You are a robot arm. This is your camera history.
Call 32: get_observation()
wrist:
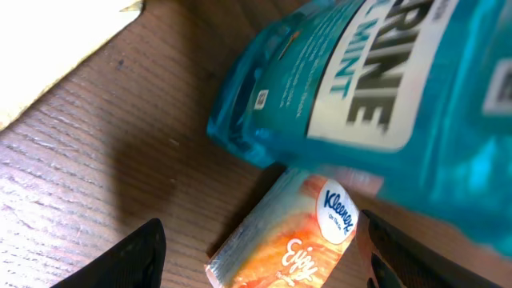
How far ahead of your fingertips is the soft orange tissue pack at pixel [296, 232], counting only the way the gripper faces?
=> 2.0 cm
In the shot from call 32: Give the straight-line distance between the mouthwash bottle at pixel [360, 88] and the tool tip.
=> 6.3 cm
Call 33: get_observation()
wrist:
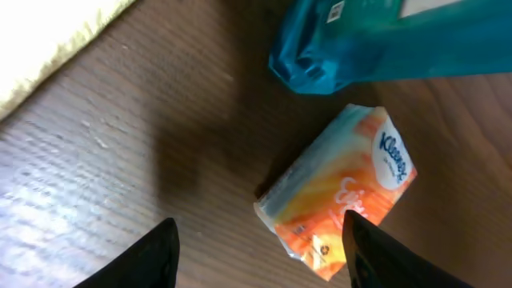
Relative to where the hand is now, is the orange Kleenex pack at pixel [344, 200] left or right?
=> right
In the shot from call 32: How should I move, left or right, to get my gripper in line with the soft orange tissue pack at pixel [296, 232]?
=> right
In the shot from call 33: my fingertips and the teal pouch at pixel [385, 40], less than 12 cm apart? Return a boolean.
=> true
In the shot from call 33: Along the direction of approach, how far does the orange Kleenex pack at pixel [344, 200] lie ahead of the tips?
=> 2.6 cm
